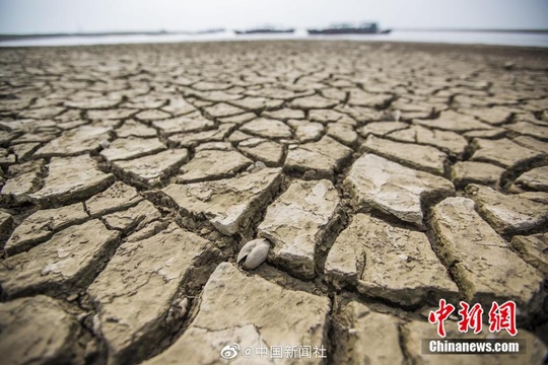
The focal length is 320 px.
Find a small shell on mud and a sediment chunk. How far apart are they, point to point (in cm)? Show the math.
Small shell on mud: pixel (254, 252), depth ≈ 51.2 cm
Sediment chunk: pixel (388, 263), depth ≈ 50.3 cm
Offset in the image plane ≈ 21.0 cm
Depth offset = 51.2 − 50.3 = 0.9 cm
Total distance = √(offset in the image plane² + depth offset²) = √(21.0² + 0.9²) = 21.0 cm
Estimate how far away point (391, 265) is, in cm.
49.9
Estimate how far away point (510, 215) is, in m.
0.58
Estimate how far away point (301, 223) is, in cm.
57.3
